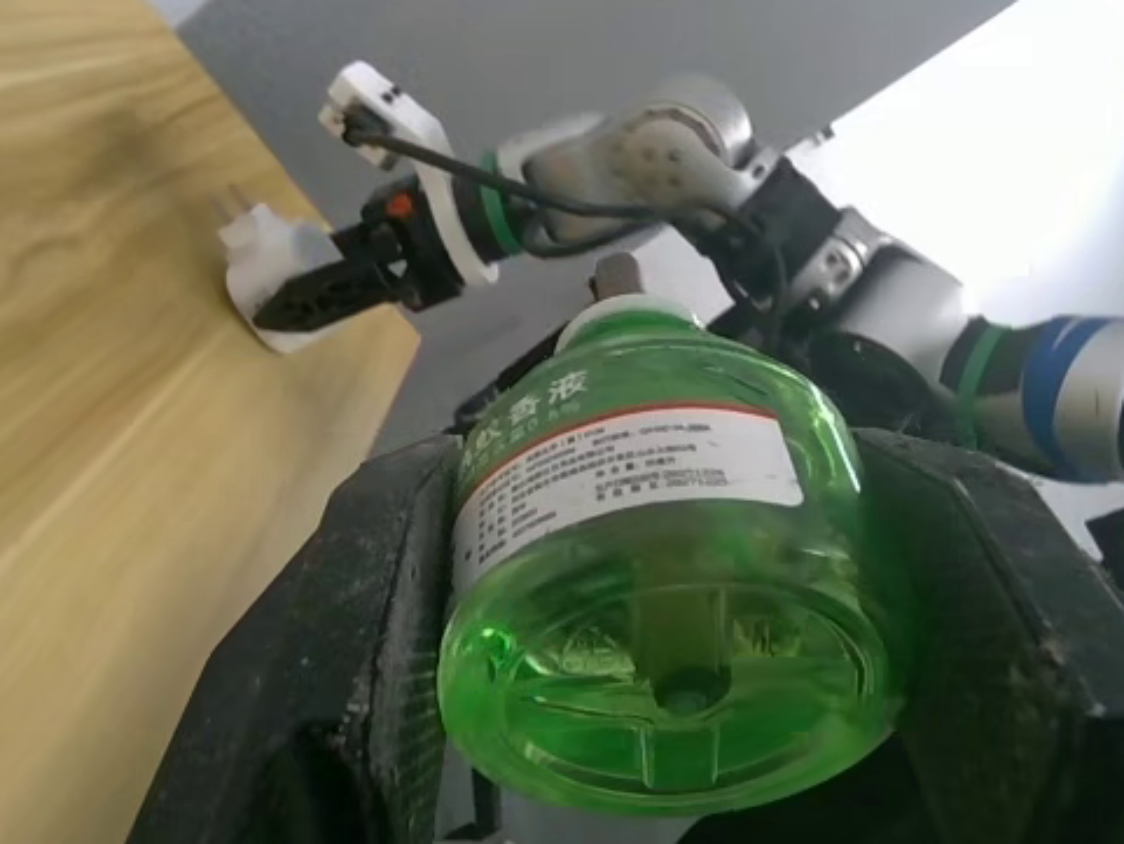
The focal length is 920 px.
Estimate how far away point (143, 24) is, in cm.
55.0
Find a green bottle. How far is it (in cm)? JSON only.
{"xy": [655, 562], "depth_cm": 6.8}
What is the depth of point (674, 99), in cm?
38.5
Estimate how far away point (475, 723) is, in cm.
7.6
